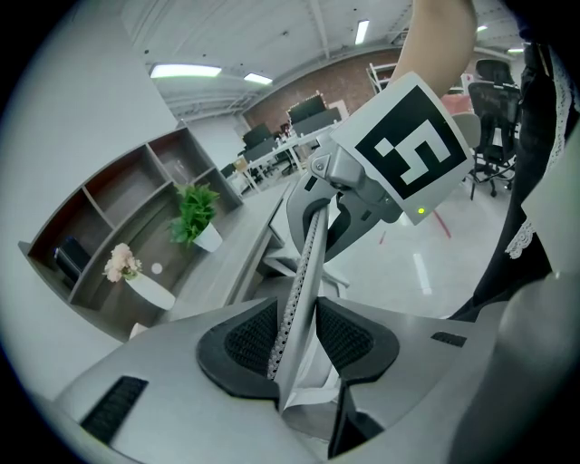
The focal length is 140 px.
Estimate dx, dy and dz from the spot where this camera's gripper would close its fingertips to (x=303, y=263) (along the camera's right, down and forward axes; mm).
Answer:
(1, -24, 10)

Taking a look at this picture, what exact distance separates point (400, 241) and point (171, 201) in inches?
57.01

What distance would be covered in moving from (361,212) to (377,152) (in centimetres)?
6.2

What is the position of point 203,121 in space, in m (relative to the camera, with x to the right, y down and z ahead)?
(-2.684, -3.284, 3.004)

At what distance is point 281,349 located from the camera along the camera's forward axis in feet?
0.259

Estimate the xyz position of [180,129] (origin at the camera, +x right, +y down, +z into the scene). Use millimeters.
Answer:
(-573, -522, 481)

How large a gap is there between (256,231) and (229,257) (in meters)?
0.131

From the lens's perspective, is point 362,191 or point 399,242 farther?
point 399,242

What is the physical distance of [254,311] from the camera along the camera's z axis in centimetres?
8.2

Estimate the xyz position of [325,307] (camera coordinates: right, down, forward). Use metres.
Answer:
(0.025, 0.058, 0.094)

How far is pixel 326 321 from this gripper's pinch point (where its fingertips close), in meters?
0.030

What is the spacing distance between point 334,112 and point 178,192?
2.348 m

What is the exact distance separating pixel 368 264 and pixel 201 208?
3.398 ft

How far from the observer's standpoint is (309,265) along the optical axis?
11.7 cm

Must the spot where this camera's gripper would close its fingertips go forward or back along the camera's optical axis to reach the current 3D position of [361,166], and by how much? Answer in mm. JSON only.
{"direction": "back", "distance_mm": 30}

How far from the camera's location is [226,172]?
3.036 m

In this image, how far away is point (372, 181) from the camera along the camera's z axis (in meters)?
0.093

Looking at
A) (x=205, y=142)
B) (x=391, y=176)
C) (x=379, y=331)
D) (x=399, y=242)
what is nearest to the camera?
(x=379, y=331)

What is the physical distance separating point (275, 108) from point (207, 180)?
5.087 m

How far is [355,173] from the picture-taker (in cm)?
8.3

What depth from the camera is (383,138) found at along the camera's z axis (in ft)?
0.203

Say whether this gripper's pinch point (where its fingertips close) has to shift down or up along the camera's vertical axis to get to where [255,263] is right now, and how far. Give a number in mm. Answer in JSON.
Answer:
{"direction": "down", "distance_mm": 59}

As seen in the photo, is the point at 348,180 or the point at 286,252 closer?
the point at 348,180

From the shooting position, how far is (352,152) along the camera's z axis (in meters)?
0.075

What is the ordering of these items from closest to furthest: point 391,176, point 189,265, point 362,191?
point 391,176
point 362,191
point 189,265

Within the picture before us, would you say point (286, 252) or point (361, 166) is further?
point (286, 252)

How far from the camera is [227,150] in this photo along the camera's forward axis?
12.494 feet
